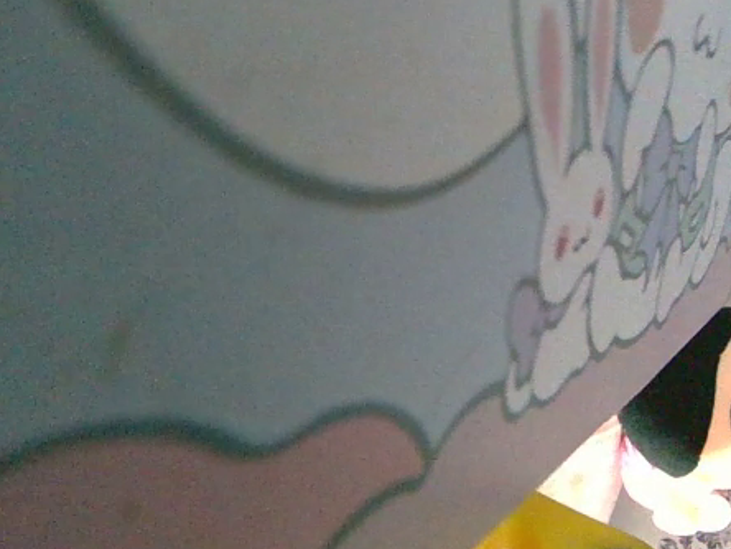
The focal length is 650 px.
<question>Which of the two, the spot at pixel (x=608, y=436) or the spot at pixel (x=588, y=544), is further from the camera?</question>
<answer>The spot at pixel (x=608, y=436).</answer>
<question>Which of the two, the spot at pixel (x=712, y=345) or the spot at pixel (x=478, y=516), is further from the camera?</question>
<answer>The spot at pixel (x=712, y=345).</answer>
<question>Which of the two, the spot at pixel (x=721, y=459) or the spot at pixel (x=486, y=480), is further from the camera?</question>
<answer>The spot at pixel (x=721, y=459).</answer>
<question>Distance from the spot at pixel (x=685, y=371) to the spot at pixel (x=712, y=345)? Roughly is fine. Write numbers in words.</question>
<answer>Two centimetres.</answer>
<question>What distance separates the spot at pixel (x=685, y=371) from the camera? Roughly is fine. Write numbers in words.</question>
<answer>Thirty-seven centimetres.</answer>
